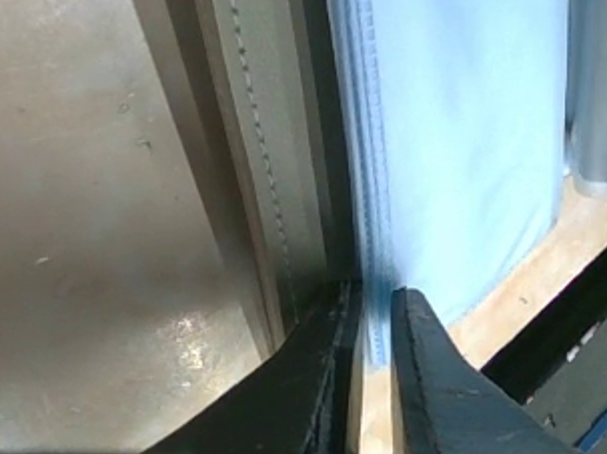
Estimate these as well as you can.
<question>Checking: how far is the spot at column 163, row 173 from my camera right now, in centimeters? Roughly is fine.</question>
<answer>about 12 cm</answer>
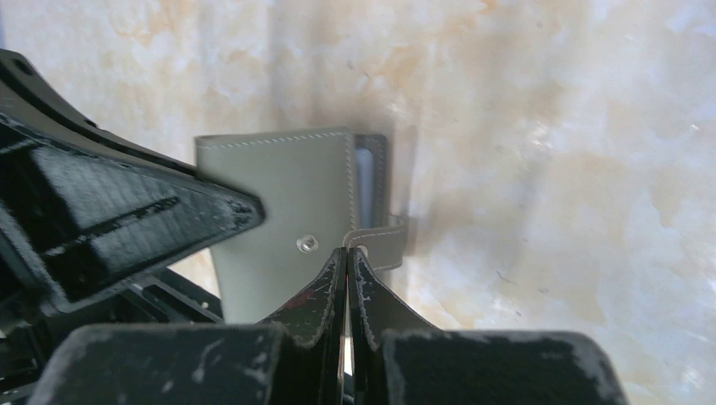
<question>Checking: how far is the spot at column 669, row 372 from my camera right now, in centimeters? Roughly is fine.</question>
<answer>about 13 cm</answer>
